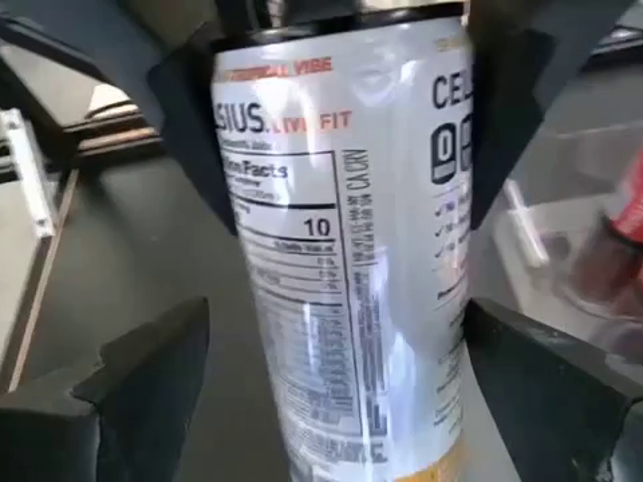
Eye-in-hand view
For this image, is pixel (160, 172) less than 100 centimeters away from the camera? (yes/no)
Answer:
yes
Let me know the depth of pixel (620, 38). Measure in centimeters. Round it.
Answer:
The depth of pixel (620, 38) is 51 centimeters.
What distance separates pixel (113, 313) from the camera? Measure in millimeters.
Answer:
The depth of pixel (113, 313) is 437 millimeters.
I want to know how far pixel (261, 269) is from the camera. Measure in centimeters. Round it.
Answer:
Measured from the camera, pixel (261, 269) is 9 centimeters away.
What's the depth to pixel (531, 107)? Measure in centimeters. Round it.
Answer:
From the lens, pixel (531, 107) is about 8 centimeters away.
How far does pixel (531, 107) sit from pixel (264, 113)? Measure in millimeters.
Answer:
As the crow flies, pixel (264, 113) to pixel (531, 107) is 49 millimeters.
